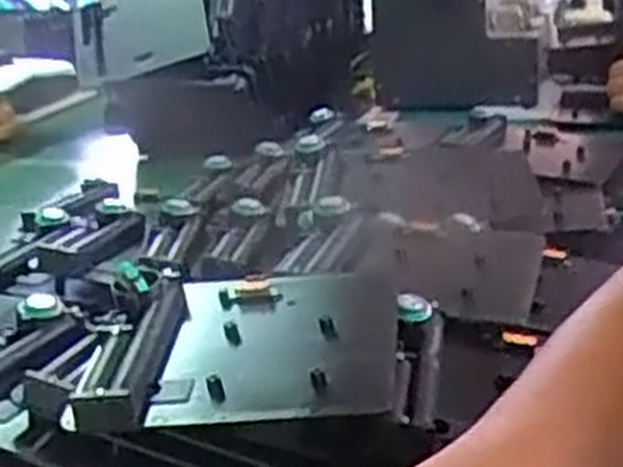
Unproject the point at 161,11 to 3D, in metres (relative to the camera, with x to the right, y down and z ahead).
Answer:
(-0.153, -0.227, 1.030)

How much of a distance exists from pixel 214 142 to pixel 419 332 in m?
0.651

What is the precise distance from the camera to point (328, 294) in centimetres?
46.5

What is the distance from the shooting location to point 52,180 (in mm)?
1007

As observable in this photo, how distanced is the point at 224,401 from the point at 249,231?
0.224 m

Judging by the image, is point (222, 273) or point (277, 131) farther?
point (277, 131)

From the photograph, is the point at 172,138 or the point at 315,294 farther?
the point at 172,138

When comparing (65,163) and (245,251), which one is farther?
(65,163)

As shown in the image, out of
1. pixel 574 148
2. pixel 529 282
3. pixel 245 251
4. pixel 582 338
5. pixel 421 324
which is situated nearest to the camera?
pixel 582 338

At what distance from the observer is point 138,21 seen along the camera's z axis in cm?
101.3

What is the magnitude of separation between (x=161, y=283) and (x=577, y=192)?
359mm

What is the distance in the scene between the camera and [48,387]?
0.428m

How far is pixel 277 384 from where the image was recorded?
407 mm

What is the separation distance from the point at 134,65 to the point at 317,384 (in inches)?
23.41

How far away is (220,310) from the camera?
0.481 metres

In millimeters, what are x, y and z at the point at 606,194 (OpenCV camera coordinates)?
(215, -28, 708)

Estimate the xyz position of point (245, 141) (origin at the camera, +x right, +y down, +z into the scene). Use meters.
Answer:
(-0.071, -0.100, 1.082)

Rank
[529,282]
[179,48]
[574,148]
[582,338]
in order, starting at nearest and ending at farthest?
[582,338]
[529,282]
[574,148]
[179,48]

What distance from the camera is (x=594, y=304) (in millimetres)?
335

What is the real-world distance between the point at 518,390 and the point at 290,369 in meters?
0.133

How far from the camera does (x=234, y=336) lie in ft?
1.453

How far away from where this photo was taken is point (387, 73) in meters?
1.104

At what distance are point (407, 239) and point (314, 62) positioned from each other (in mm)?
649
